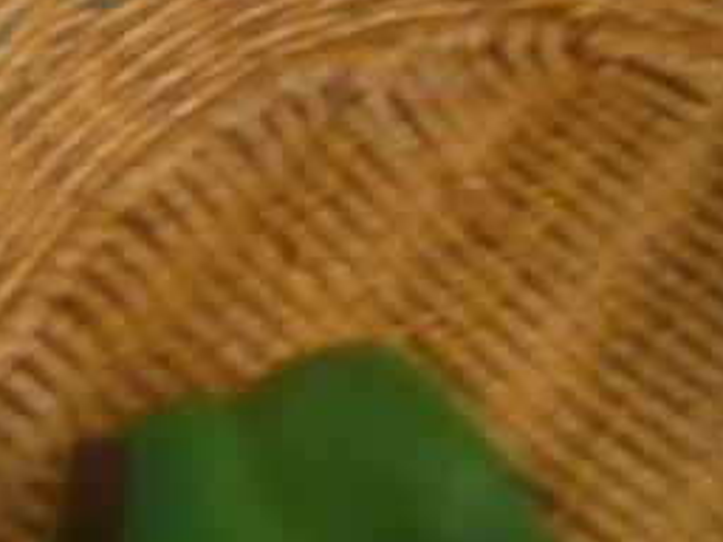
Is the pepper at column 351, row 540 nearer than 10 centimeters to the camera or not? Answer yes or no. no
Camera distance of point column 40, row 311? approximately 26.7 centimeters
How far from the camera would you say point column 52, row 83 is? approximately 27.5 centimeters
